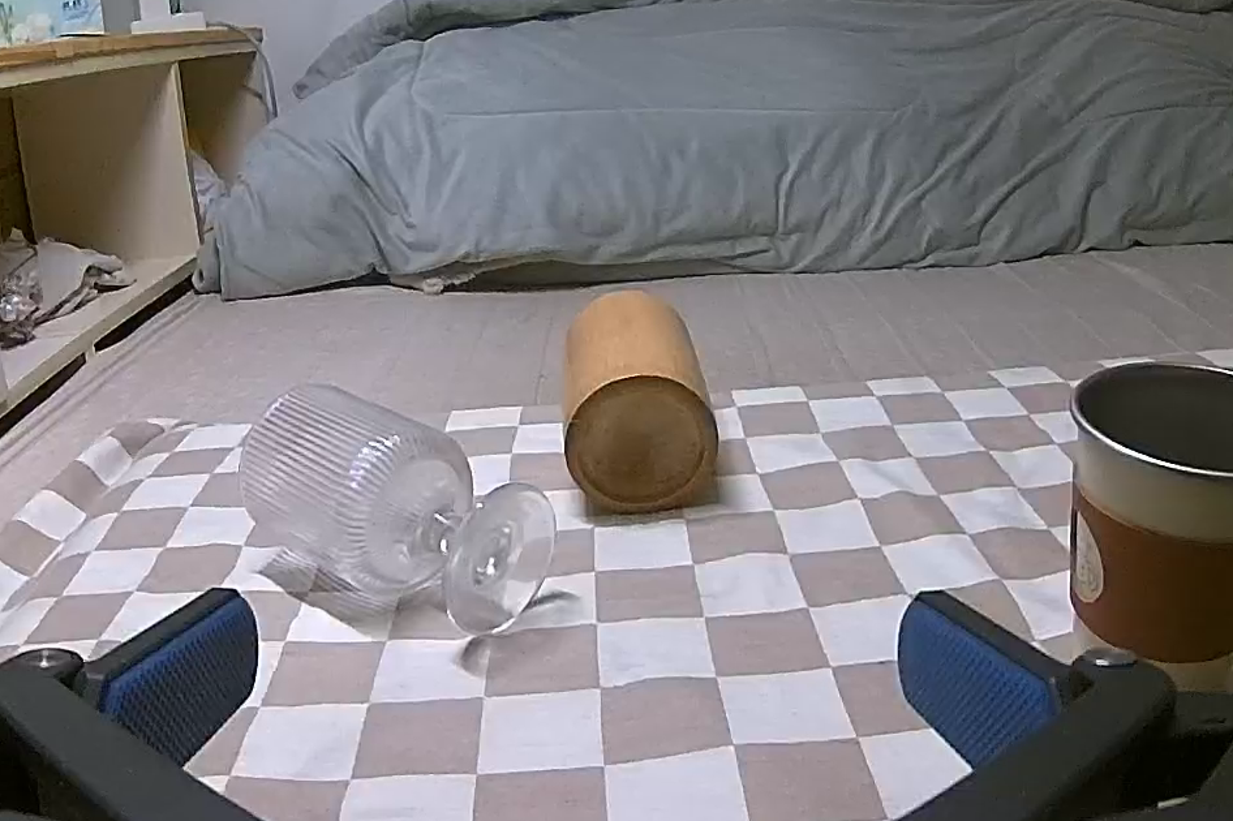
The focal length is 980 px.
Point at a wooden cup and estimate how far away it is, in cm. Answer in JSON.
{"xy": [641, 429], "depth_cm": 42.8}
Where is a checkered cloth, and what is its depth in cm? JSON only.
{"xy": [699, 687], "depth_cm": 31.7}
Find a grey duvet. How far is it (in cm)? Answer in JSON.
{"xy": [735, 116], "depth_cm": 110.7}
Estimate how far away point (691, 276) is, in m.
1.09
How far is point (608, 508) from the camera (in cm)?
43.9
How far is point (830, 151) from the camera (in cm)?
109.1
